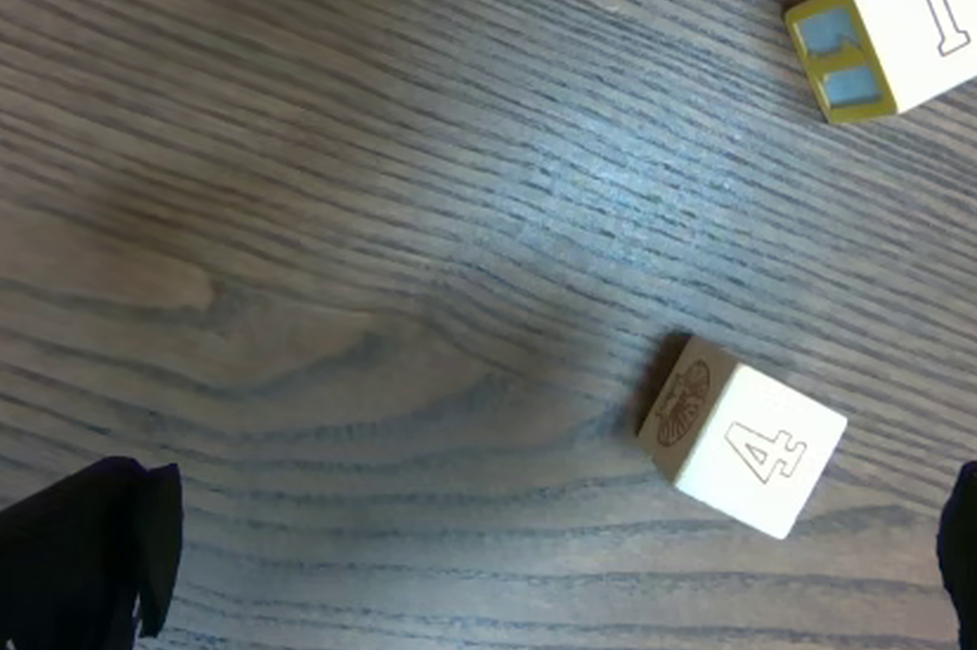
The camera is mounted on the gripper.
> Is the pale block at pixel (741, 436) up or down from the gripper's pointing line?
down
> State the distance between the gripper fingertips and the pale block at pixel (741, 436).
82 millimeters
